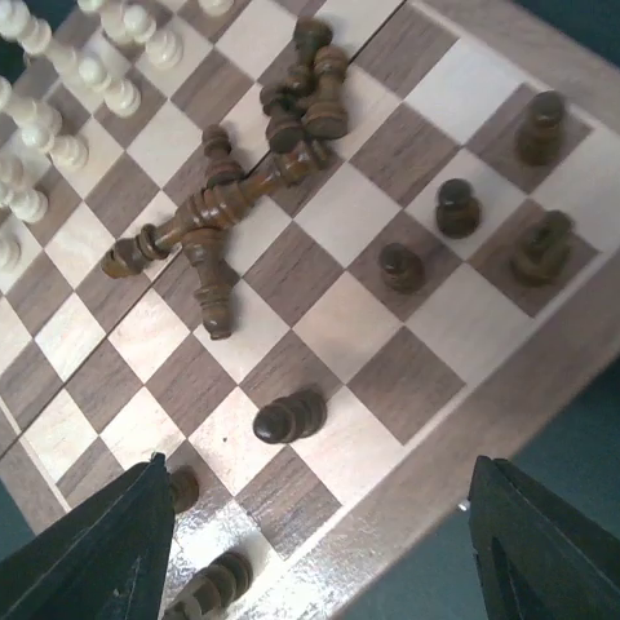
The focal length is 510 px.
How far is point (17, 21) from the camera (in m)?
0.202
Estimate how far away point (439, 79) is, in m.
0.187
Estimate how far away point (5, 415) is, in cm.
23.1
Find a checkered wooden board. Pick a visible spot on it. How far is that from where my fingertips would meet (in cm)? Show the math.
Where the fingertips would meet: pixel (320, 487), depth ≈ 9.6 cm
Checkered wooden board: pixel (106, 368), depth ≈ 21.7 cm
Ahead = object depth − fingertip depth = 21.7 − 9.6 = 12.1 cm
Right of the fingertips ≈ -8.9 cm
Down from the fingertips ≈ -0.9 cm
Straight-line distance = √(ahead² + right² + down²) = √(12.1² + (-8.9)² + (-0.9)²) = 15.0 cm
